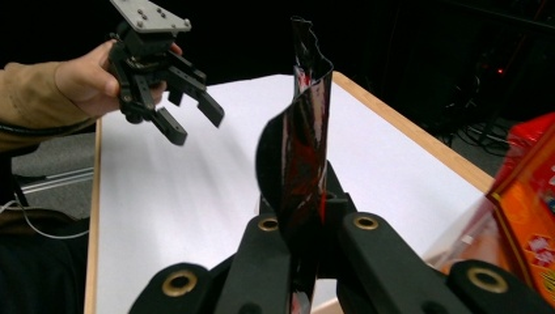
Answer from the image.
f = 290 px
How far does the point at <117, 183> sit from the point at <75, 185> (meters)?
1.110 m
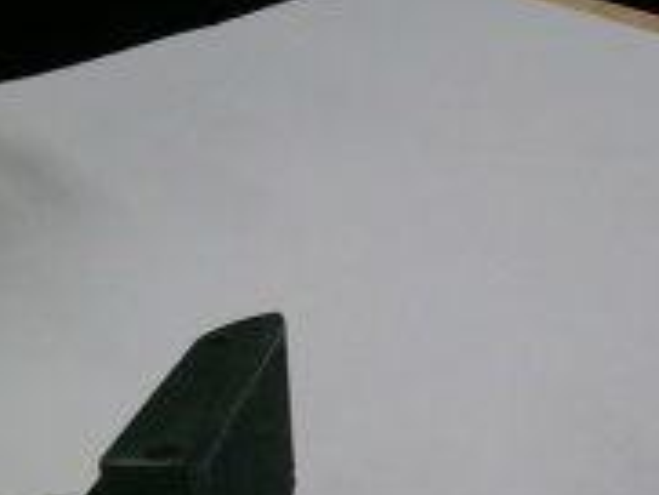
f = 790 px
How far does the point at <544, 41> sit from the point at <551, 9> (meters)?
0.062 m
